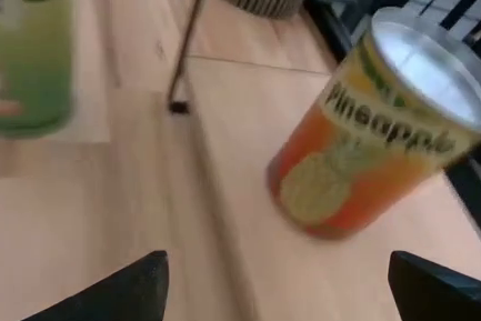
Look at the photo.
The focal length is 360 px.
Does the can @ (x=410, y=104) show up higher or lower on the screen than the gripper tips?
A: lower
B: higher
B
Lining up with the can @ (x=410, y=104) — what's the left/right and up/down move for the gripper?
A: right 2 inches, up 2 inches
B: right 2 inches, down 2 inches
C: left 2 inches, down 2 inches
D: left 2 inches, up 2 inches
A
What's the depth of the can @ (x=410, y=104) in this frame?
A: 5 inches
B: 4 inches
A
